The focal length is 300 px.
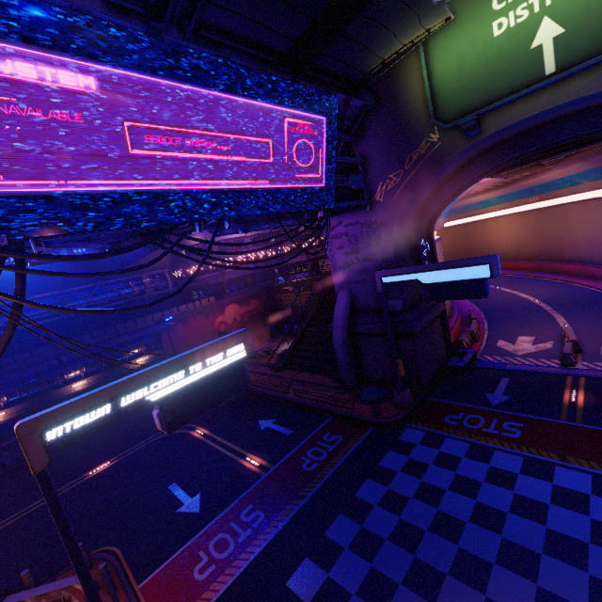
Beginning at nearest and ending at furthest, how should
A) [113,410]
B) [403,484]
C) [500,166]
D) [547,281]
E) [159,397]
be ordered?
1. [113,410]
2. [159,397]
3. [403,484]
4. [500,166]
5. [547,281]

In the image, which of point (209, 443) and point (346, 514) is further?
point (209, 443)

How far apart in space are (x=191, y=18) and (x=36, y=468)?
35.6 ft

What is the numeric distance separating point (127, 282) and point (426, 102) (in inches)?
1056

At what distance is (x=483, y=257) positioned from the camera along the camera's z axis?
38.5 feet

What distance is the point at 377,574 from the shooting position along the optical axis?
8.53 m

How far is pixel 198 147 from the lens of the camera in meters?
8.60

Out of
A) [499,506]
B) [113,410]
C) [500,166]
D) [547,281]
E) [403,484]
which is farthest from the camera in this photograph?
[547,281]

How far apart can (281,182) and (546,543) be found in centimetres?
1366

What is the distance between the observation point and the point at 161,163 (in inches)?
315

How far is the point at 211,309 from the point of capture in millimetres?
33656

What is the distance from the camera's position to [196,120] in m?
8.39

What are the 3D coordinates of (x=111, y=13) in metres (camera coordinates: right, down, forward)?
(-4.24, -6.43, 6.73)

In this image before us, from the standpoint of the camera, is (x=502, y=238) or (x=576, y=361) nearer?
(x=576, y=361)

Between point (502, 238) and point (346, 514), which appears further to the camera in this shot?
point (502, 238)

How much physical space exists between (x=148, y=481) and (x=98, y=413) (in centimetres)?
1161

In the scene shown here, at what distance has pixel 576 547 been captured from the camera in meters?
8.02

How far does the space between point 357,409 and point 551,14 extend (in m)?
17.5

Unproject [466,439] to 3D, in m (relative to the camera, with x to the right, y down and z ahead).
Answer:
(7.01, 5.89, 12.79)

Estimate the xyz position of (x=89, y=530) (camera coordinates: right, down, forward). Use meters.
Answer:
(-8.96, 9.76, 12.77)

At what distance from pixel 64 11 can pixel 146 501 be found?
17.0 metres

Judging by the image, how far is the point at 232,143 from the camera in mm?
9367

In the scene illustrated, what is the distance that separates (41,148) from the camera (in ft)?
20.5
